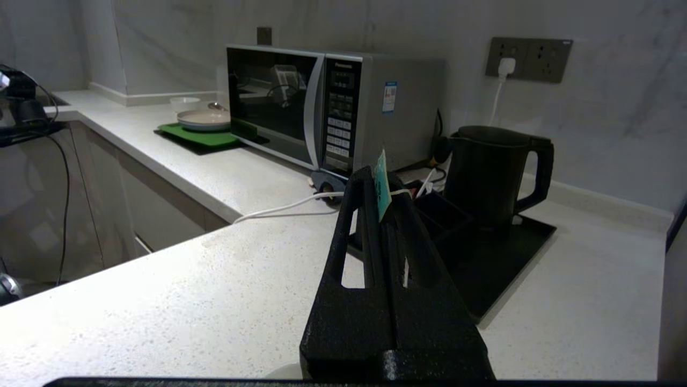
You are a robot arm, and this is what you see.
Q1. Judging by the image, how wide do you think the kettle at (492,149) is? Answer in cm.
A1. The true width of the kettle at (492,149) is 18 cm.

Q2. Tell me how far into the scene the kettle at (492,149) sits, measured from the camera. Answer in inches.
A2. Along the camera's viewing axis, the kettle at (492,149) is 22 in out.

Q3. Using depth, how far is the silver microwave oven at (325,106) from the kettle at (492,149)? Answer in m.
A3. In the real scene, the silver microwave oven at (325,106) and the kettle at (492,149) are separated by 0.34 m, point to point.

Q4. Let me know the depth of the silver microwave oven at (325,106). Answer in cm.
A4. In this image, the depth of the silver microwave oven at (325,106) is roughly 73 cm.

